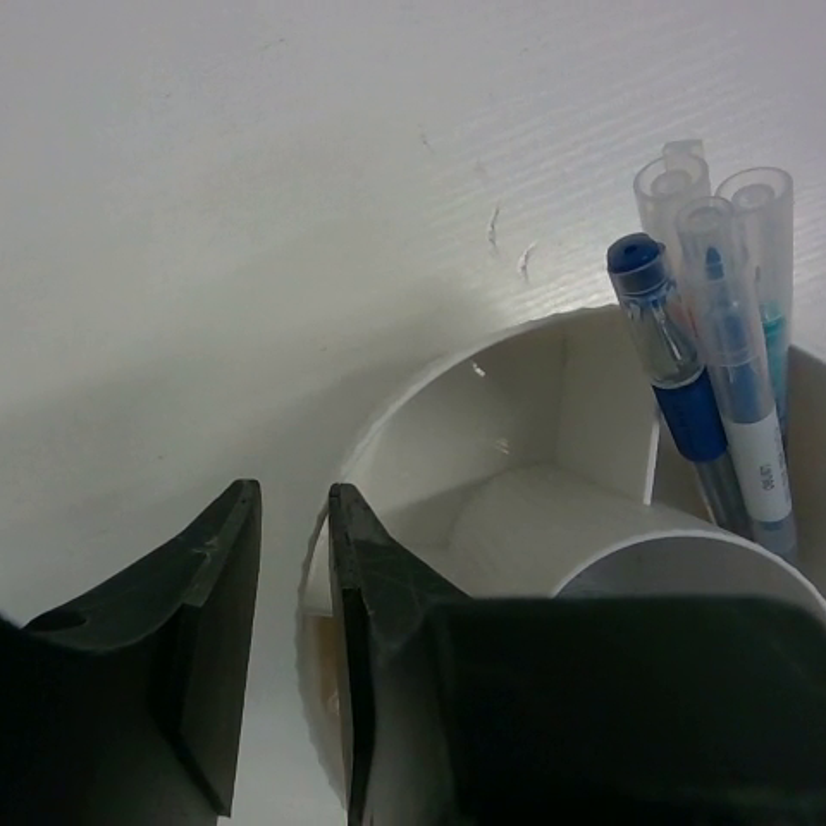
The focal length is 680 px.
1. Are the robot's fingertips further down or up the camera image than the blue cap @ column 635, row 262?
In the camera image, the robot's fingertips appear further down.
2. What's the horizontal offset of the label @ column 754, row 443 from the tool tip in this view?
Around 9.2 centimetres to the right.
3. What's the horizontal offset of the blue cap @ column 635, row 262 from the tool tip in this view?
Around 6.2 centimetres to the right.
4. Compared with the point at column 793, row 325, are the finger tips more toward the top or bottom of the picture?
The finger tips are closer to the bottom edge than the point at column 793, row 325.
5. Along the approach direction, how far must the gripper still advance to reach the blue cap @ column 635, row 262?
1.5 centimetres in the pointing direction.
